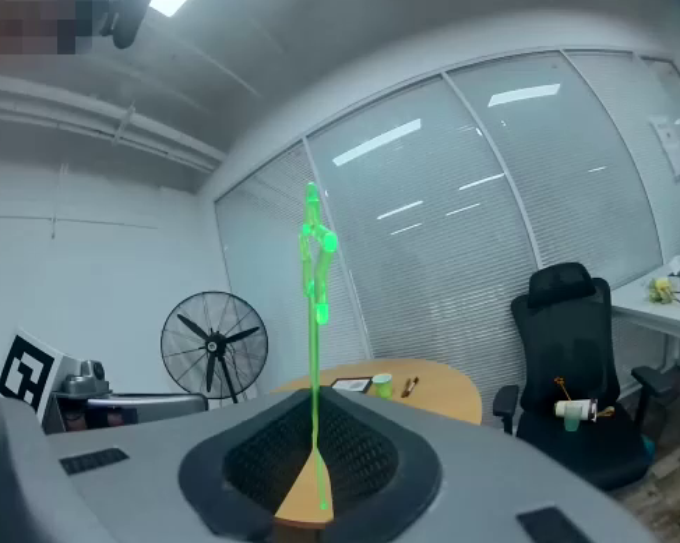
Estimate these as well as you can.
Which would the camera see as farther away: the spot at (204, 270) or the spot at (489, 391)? spot at (204, 270)
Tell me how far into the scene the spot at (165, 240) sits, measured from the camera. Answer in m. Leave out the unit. 1.48
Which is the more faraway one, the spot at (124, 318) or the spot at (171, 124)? spot at (171, 124)
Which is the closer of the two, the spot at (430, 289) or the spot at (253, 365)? spot at (430, 289)
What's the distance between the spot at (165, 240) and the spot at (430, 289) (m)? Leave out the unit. 2.09
